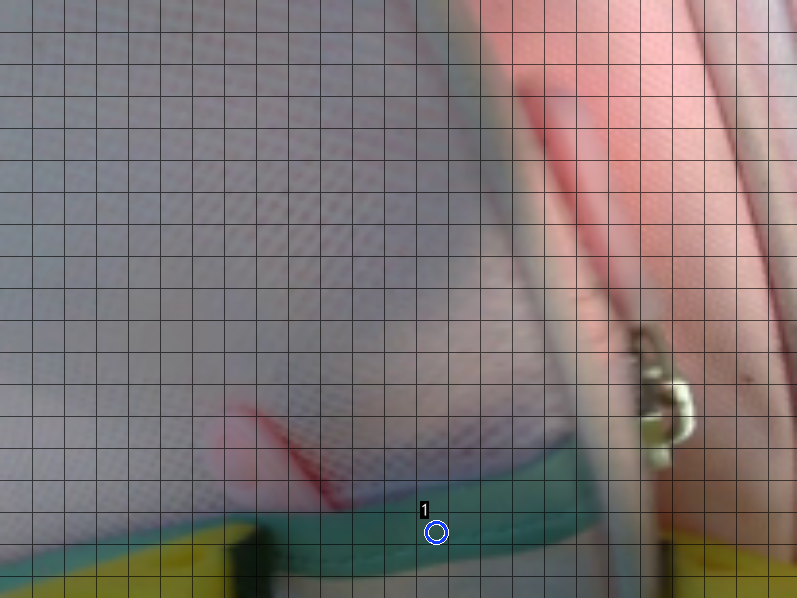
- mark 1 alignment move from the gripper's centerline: 0.1 cm left / 1.5 cm up
